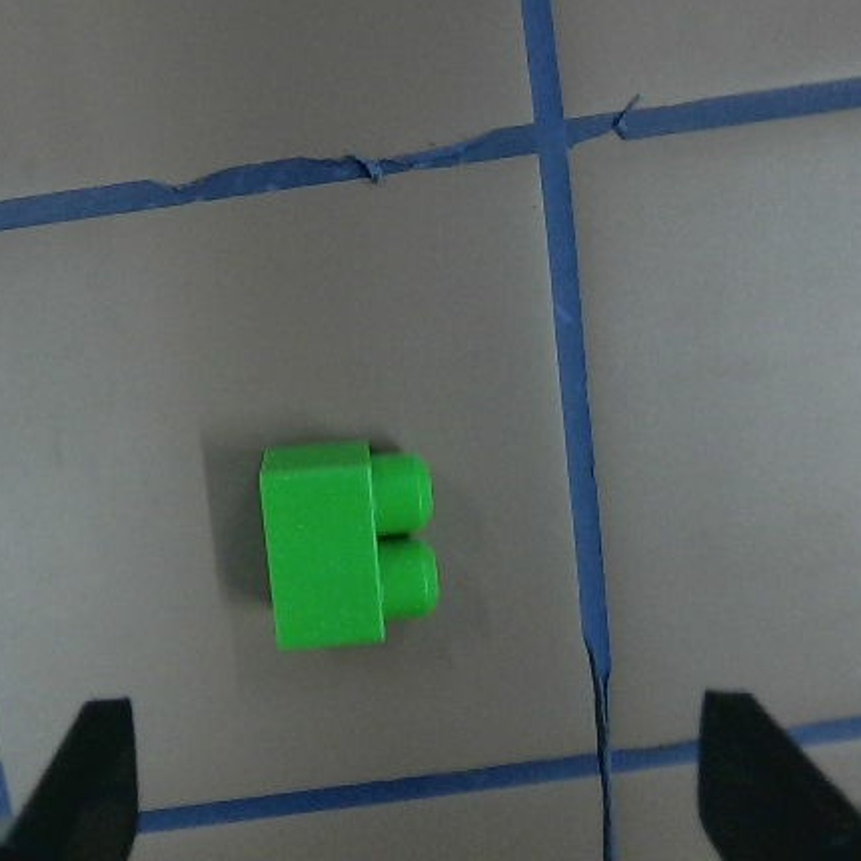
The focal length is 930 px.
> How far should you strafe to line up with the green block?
left: 1.3 cm
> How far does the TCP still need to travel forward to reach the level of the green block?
15.0 cm
